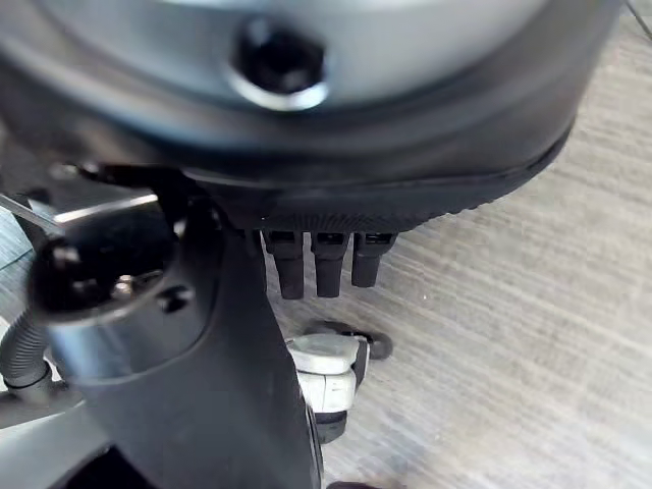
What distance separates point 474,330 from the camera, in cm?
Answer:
Somewhere near 60.7 centimetres.
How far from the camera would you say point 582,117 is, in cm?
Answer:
It's about 55.8 centimetres away.
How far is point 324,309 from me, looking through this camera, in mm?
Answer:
I'd say 719 millimetres.
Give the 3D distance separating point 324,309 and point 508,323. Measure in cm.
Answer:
Somewhere around 37.6 centimetres.
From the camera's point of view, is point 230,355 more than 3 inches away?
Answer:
no
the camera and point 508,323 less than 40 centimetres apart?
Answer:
no
